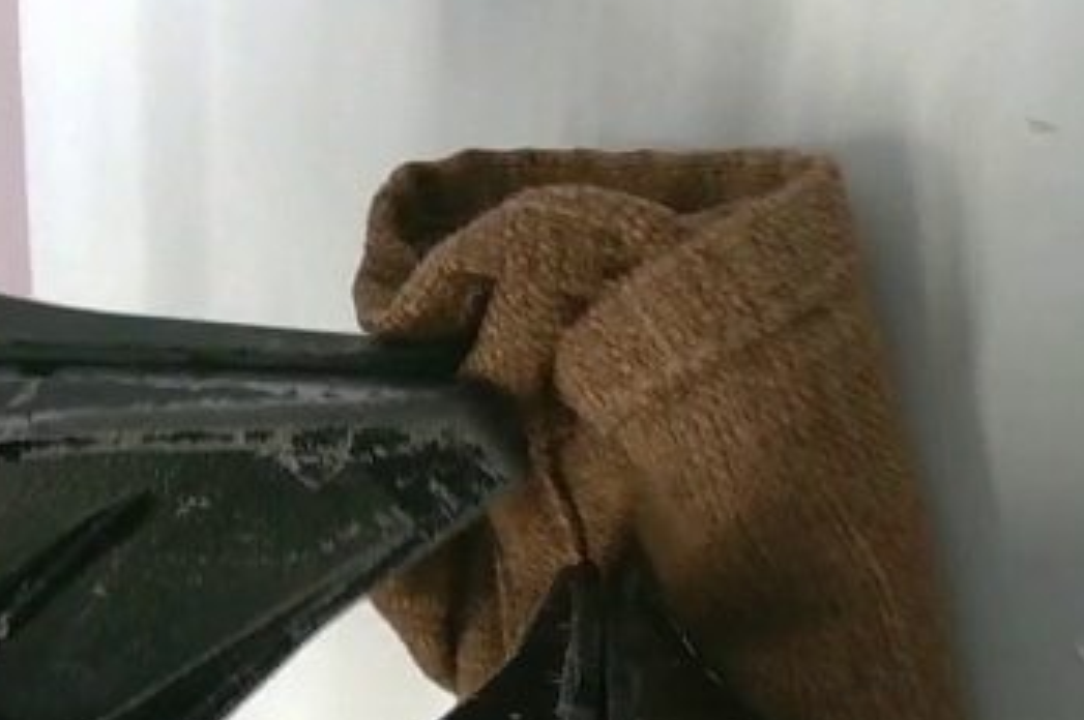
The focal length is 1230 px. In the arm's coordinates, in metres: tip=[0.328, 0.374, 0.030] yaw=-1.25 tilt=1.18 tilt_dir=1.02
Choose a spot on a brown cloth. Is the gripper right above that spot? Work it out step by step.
Brown cloth: pixel (669, 305)
Going straight down, the gripper lands at: (604, 572)
Gap right in the image: about 0.027 m
Gap up in the image: about 0.032 m
Image right, in the arm's axes = (cos(yaw), sin(yaw)) = (cos(-1.25), sin(-1.25)) = (0.315, -0.949)
Image up, in the arm's axes = (-sin(yaw), cos(yaw)) = (0.949, 0.315)
Move = gap right * image right + gap up * image up = 0.027 * (0.315, -0.949) + 0.032 * (0.949, 0.315) = (0.039, -0.016) m
New position = tip + move = (0.328, 0.374) + (0.039, -0.016) = (0.367, 0.358) m
Distance to move = sqrt(0.039^2 + (-0.016)^2) = 0.042 m
Lined up (within 0.02 m)? 0.042 >= 0.02, so no
